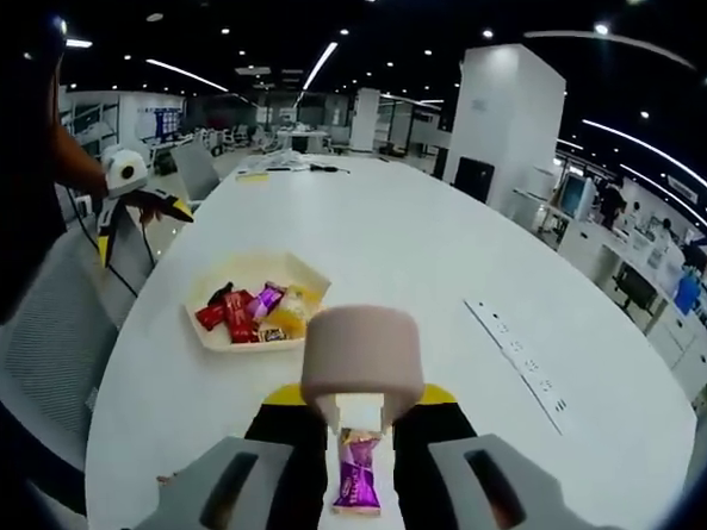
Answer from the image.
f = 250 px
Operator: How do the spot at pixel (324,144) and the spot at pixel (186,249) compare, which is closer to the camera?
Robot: The spot at pixel (186,249).
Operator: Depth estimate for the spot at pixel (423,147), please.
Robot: 5.75 m.
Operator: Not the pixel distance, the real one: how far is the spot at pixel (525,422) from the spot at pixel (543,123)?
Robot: 3.43 m.
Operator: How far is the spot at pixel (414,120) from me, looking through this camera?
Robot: 5.66 m.
